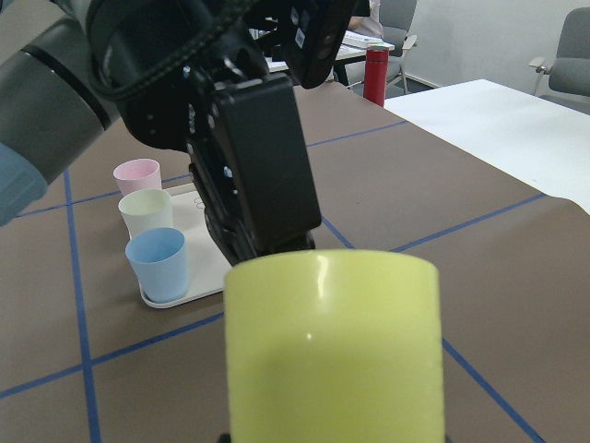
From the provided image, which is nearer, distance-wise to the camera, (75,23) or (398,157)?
(75,23)

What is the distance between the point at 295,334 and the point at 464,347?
1.552 ft

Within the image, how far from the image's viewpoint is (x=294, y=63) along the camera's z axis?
25.1cm

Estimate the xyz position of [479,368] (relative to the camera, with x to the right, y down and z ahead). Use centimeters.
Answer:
(21.2, 17.2, 49.2)

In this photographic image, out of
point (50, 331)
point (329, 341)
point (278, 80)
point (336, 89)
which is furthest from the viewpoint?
point (336, 89)

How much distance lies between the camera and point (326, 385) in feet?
0.350

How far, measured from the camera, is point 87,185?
2.862 feet

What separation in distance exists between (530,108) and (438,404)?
154.0 centimetres

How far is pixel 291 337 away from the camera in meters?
0.109

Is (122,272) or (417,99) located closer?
(122,272)

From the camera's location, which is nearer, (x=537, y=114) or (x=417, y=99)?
(x=537, y=114)

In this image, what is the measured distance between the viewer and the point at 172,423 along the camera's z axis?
451 mm

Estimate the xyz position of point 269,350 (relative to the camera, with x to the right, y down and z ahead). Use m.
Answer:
(-0.007, 0.034, 0.112)

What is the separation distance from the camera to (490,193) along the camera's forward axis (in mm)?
800

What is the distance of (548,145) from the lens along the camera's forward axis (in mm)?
1181

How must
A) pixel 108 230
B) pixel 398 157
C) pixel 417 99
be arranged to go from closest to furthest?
pixel 108 230, pixel 398 157, pixel 417 99

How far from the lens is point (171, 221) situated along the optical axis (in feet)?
2.206

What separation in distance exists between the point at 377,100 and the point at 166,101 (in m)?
1.134

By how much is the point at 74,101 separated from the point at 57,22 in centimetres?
5.3

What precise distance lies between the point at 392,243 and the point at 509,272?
0.174 metres

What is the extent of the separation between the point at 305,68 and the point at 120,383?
1.391 ft

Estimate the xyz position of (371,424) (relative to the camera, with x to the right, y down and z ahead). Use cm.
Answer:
(1.9, 5.1, 10.7)

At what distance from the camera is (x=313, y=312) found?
10.9 cm
